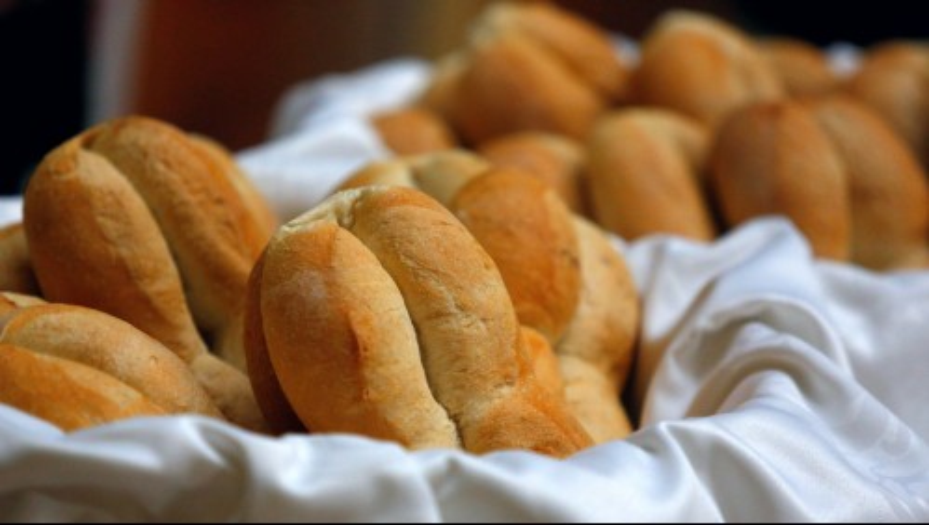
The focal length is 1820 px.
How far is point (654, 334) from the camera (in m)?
0.708
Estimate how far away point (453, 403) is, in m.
0.544
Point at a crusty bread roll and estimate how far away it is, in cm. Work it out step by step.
Position in the image: (401, 332)
Opposite edges: (274, 239), (576, 451)
Size in the image = sqrt((576 - 274)^2 + (451 - 239)^2) = 369 px
Physical size ≈ 11.0 cm
Depth = focal length * physical size / size in the image = 1820 * 11.0 / 369 = 54.3 cm
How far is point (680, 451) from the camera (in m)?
0.533
